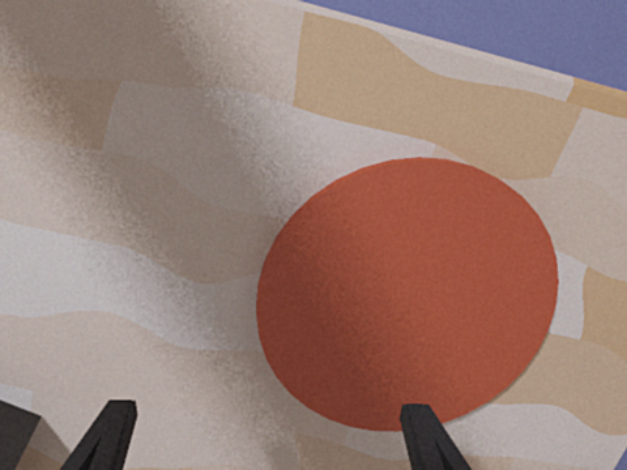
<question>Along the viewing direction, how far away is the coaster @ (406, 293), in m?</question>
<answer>about 0.170 meters</answer>
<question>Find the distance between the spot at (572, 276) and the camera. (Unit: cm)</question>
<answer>about 18.0 centimeters</answer>
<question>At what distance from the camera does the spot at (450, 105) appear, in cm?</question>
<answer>about 15.5 centimeters</answer>
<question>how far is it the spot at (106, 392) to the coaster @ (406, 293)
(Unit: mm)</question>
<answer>about 100 millimeters</answer>
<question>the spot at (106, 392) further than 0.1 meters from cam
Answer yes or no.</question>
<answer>yes</answer>
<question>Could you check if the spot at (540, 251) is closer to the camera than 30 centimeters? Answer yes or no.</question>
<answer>yes</answer>
